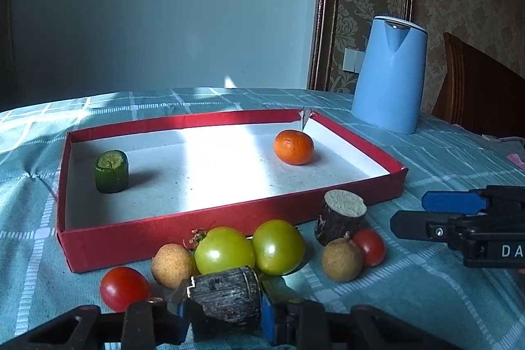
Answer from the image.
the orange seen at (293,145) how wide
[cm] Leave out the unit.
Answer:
4.4
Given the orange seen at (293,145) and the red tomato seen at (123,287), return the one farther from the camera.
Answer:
orange
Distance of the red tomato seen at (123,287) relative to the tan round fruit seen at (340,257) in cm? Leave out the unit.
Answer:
12.7
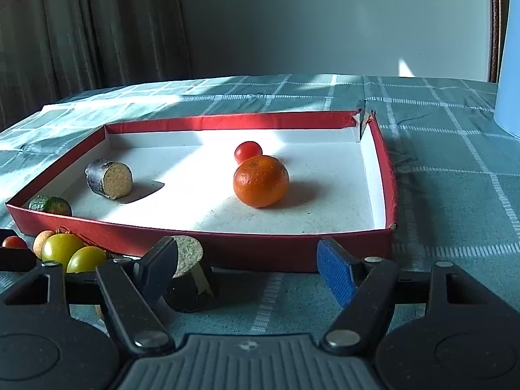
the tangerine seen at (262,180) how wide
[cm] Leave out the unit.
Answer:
4.4
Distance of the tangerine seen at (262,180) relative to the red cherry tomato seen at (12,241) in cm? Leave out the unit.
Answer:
21.2
